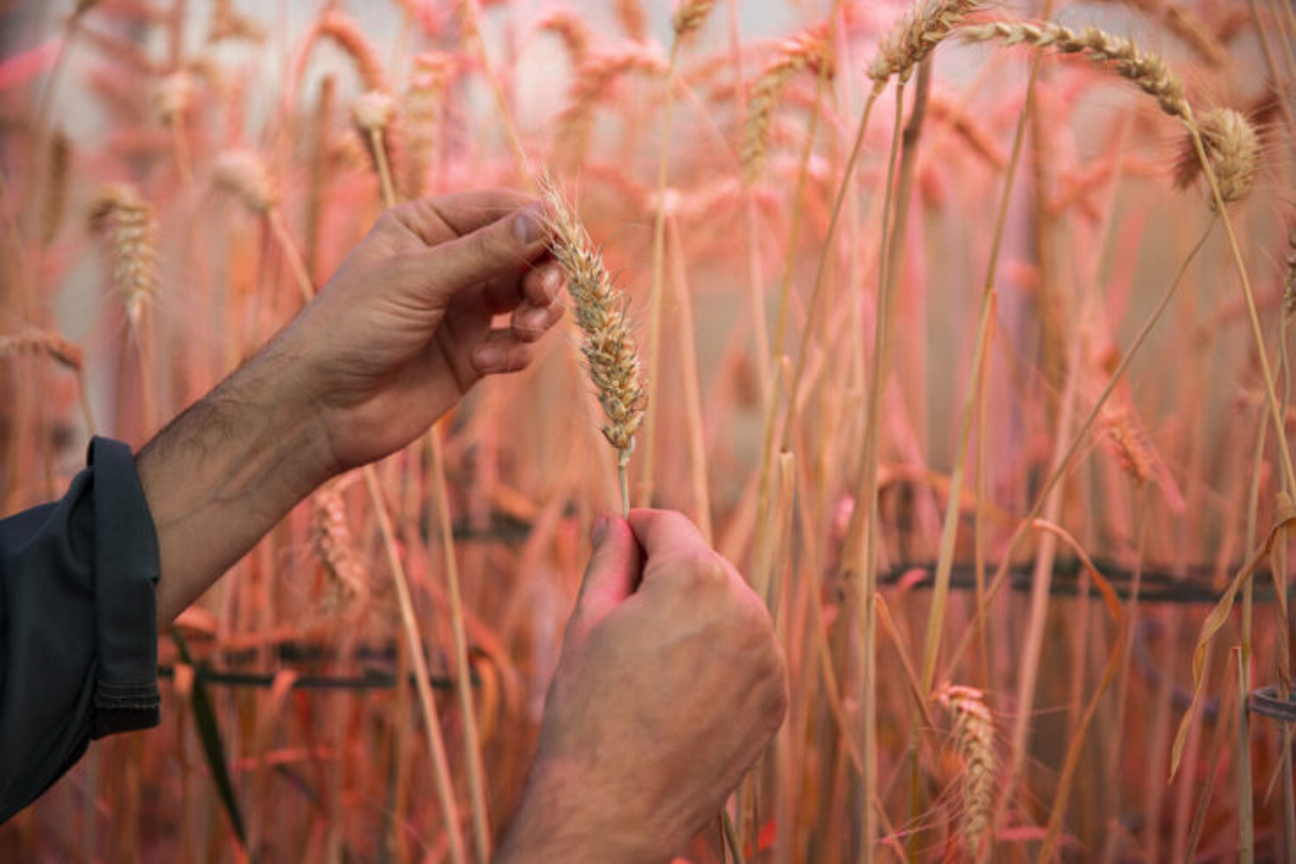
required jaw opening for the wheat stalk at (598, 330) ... 0.017 m
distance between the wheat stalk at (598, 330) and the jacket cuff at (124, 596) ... 0.262 m
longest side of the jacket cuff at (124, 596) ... 0.130 m
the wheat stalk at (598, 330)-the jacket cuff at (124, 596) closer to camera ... the wheat stalk
